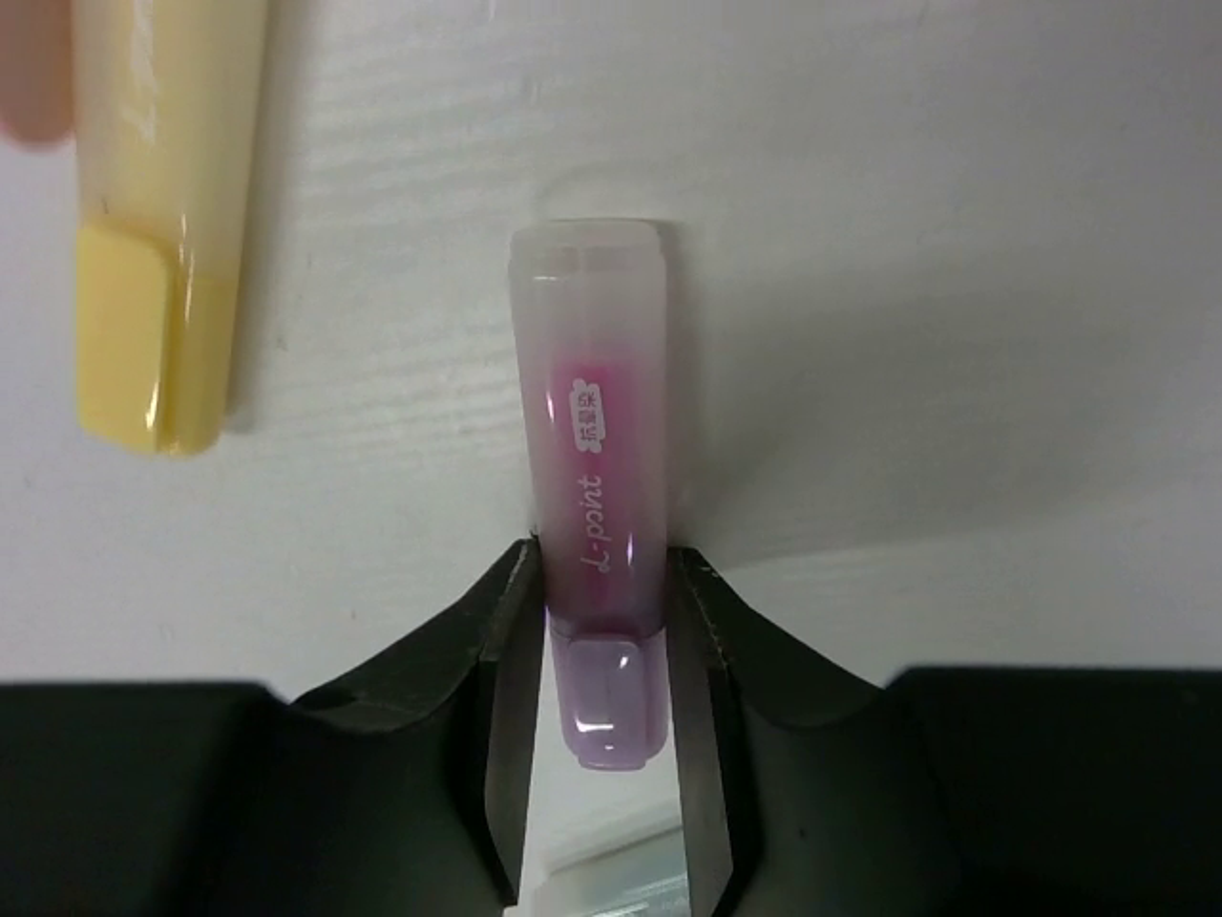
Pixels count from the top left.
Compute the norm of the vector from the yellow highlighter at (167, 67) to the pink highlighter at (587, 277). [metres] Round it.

0.06 metres

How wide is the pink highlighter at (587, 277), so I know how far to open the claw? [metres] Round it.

0.02 metres

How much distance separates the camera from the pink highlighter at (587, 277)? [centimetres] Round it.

11 centimetres

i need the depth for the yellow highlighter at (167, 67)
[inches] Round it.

4 inches

